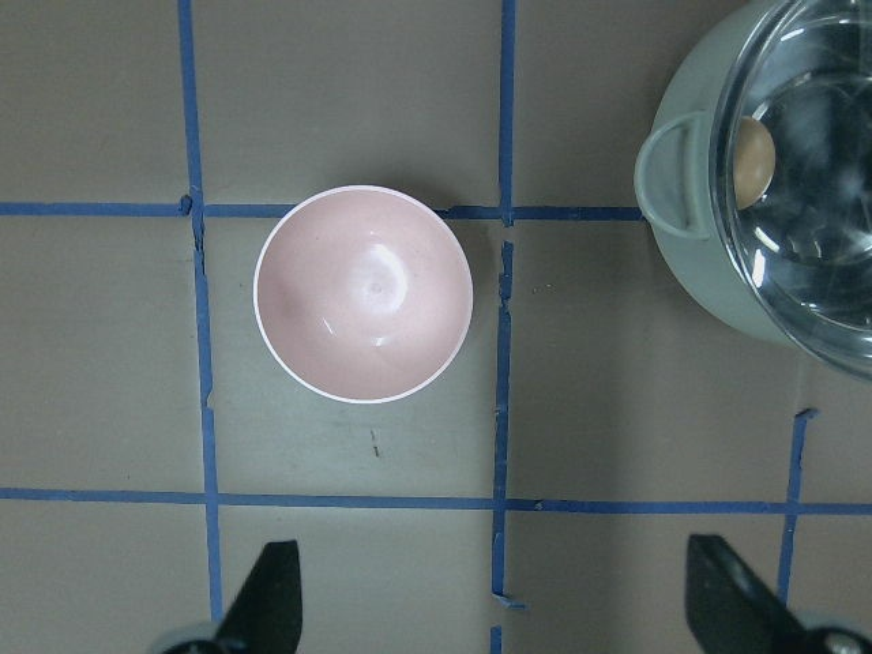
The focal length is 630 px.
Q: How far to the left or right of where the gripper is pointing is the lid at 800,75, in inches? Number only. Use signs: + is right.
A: 8.8
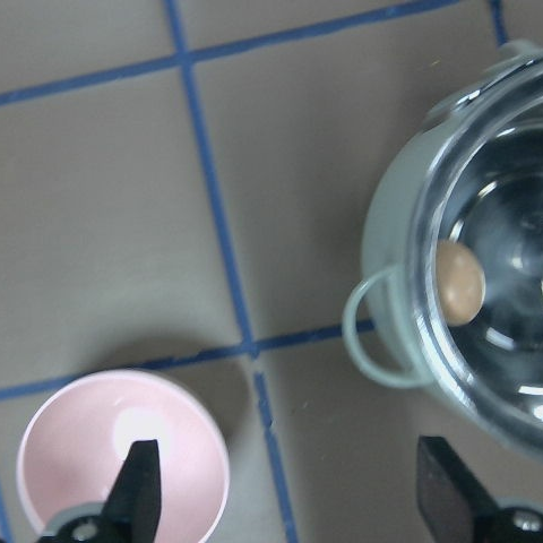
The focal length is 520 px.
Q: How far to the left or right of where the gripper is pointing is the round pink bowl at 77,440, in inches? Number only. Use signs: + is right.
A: -5.7
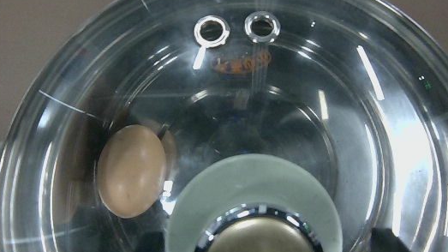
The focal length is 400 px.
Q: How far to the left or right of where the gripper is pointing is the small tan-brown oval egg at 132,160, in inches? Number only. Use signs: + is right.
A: -3.0
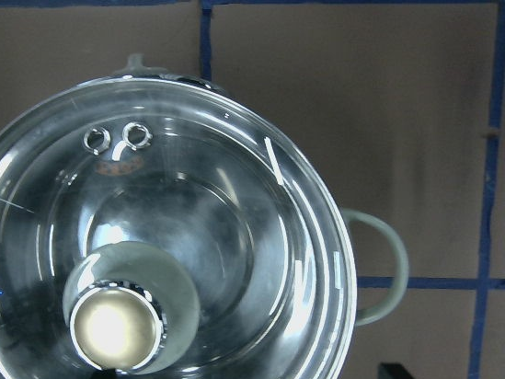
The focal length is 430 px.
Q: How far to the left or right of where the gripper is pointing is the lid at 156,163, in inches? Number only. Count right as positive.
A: -2.1
